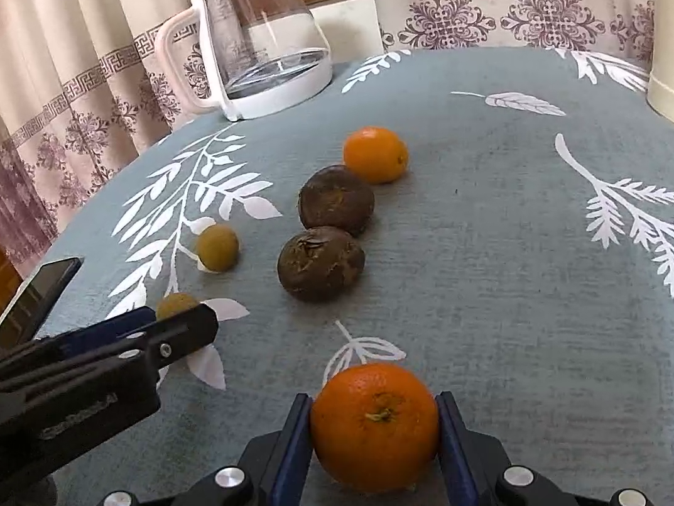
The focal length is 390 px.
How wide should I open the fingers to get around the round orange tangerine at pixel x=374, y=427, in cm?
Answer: About 3.5 cm.
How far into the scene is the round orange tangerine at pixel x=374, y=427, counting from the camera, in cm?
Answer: About 9.7 cm.
